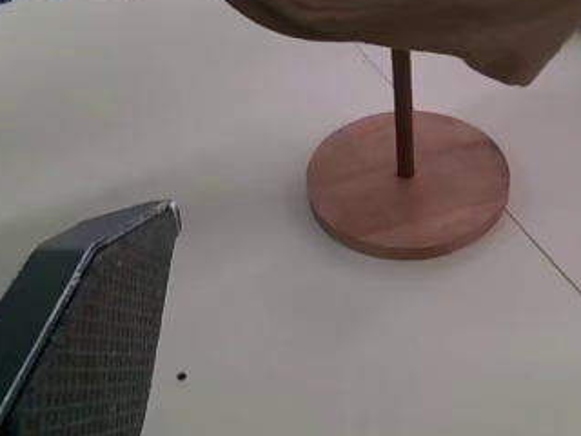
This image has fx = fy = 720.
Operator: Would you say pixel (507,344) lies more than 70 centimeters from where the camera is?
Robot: No
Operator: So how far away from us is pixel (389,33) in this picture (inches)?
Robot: 14.0
